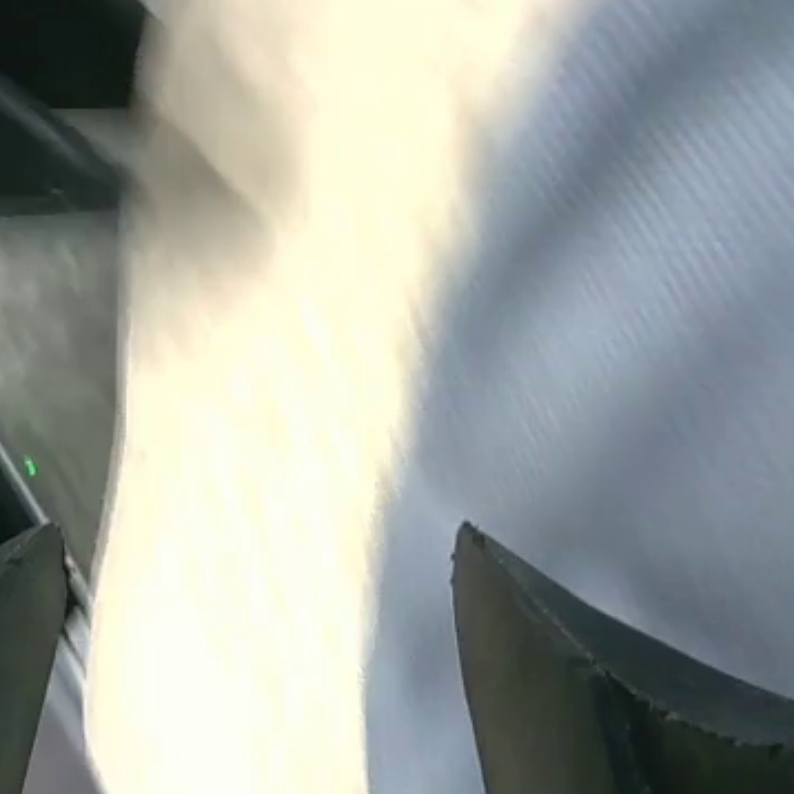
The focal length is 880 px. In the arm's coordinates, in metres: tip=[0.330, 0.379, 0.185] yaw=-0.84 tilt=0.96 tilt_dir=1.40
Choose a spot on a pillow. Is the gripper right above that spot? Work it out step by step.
Pillow: at (247, 469)
Spot straight below the gripper: (484, 476)
Error right in the image ~ -0.075 m
Error up in the image ~ -0.008 m
Image right, in the arm's axes = (cos(yaw), sin(yaw)) = (cos(-0.84), sin(-0.84)) = (0.667, -0.745)
Image up, in the arm's axes = (-sin(yaw), cos(yaw)) = (0.745, 0.667)
Move = error right * image right + error up * image up = -0.075 * (0.667, -0.745) + (-0.008) * (0.745, 0.667) = (-0.056, 0.051) m
Goal = tip + move = (0.330, 0.379) + (-0.056, 0.051) = (0.274, 0.430) m
Distance to move = sqrt((-0.056)**2 + 0.051**2) = 0.076 m
Lined up (within 0.02 m)? 0.076 >= 0.02, so no
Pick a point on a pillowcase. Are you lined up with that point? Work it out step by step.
Pillowcase: at (713, 313)
Spot straight below the gripper: (484, 476)
Error right in the image ~ 0.049 m
Error up in the image ~ 0.039 m
Image right, in the arm's axes = (cos(yaw), sin(yaw)) = (cos(-0.84), sin(-0.84)) = (0.667, -0.745)
Image up, in the arm's axes = (-sin(yaw), cos(yaw)) = (0.745, 0.667)
Move = error right * image right + error up * image up = 0.049 * (0.667, -0.745) + 0.039 * (0.745, 0.667) = (0.062, -0.010) m
Goal = tip + move = (0.330, 0.379) + (0.062, -0.010) = (0.392, 0.369) m
Distance to move = sqrt(0.062**2 + (-0.010)**2) = 0.063 m
Lined up (within 0.02 m)? 0.063 >= 0.02, so no
